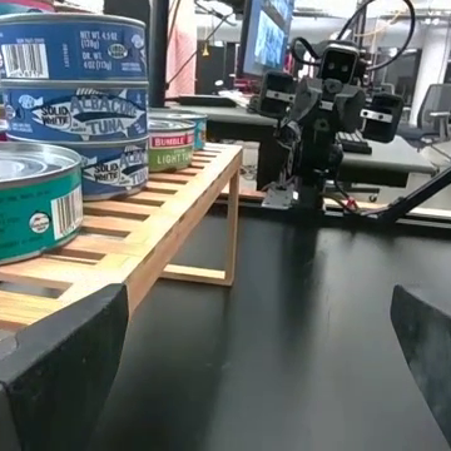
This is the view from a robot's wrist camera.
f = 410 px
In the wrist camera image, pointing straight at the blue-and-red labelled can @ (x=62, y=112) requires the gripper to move up.
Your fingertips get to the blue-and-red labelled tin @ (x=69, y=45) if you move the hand 0.09 m left, 0.07 m up and 0.12 m forward.
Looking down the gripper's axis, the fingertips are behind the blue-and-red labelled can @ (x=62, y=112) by 0.12 m.
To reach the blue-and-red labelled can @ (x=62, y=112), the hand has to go left.
